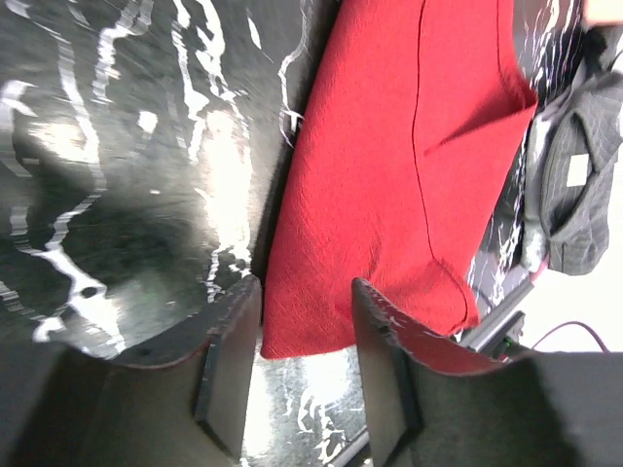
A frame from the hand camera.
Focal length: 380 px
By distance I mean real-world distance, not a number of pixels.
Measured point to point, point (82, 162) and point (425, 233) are 21.0cm apart.
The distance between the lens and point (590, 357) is 3.4cm.
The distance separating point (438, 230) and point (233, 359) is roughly 22.1cm.
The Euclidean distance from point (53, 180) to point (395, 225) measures 18.0cm.
